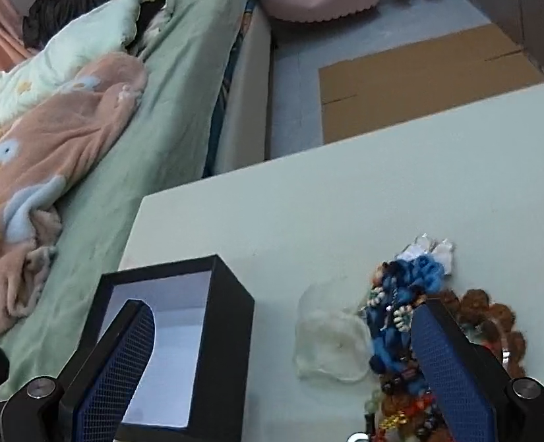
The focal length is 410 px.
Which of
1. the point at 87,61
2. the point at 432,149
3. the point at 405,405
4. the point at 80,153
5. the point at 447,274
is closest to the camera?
the point at 405,405

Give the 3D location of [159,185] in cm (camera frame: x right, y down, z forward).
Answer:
(-14.3, -4.4, 50.4)

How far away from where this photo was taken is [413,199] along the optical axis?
290 mm

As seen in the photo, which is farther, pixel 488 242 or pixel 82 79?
pixel 82 79

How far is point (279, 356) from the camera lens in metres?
0.254

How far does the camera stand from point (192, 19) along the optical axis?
910 mm

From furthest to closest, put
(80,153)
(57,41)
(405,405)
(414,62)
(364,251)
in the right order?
1. (414,62)
2. (57,41)
3. (80,153)
4. (364,251)
5. (405,405)

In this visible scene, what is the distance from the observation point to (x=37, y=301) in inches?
15.97

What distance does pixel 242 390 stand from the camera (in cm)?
24.2

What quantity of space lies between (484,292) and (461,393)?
0.143 m

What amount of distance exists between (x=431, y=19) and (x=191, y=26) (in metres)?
0.954

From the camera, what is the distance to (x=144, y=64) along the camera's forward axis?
80.0 cm

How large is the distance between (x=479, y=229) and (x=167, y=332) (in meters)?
0.239

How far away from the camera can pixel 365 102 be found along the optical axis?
1135mm

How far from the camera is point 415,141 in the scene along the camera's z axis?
0.325 meters

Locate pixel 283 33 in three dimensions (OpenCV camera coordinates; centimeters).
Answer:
(4.5, -79.2, 159.7)

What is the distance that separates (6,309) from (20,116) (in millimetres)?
685

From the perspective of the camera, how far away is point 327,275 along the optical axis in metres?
0.280

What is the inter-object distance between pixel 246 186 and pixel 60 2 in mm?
1874

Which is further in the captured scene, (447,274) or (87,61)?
(87,61)

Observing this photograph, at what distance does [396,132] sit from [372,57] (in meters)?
1.086

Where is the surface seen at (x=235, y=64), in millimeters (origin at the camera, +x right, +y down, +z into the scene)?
(-98, -408, 1009)

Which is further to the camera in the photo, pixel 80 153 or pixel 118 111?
pixel 118 111
